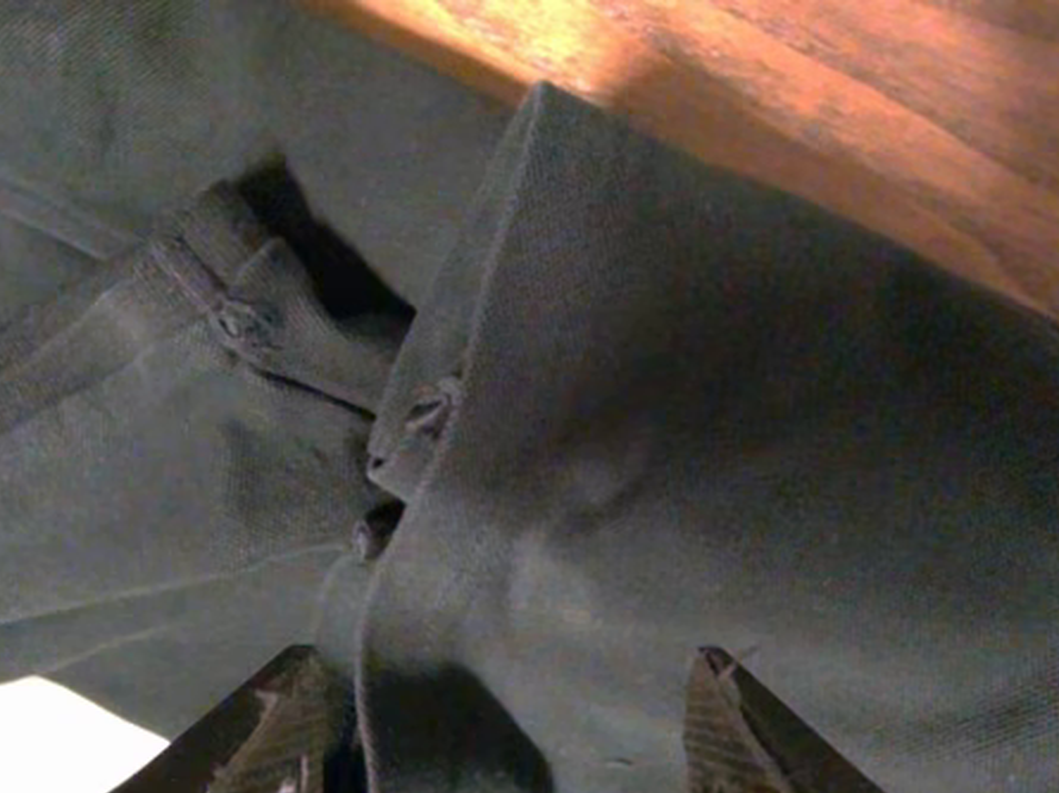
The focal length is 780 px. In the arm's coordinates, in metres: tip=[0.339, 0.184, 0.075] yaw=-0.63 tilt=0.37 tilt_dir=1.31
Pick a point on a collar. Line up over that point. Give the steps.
Collar: at (443, 477)
Spot straight below the gripper: (550, 572)
Offset right in the image ≈ -0.019 m
Offset up in the image ≈ 0.021 m
Image right, in the arm's axes = (cos(yaw), sin(yaw)) = (cos(-0.63), sin(-0.63)) = (0.808, -0.589)
Image up, in the arm's axes = (-sin(yaw), cos(yaw)) = (0.589, 0.808)
Move = offset right × image right + offset up × image up = -0.019 × (0.808, -0.589) + 0.021 × (0.589, 0.808) = (-0.003, 0.028) m
New position = tip + move = (0.339, 0.184) + (-0.003, 0.028) = (0.336, 0.212) m
Distance to move = √((-0.003)² + 0.028²) = 0.028 m
Lined up before moving (within 0.02 m)? 0.028 ≥ 0.02, so no
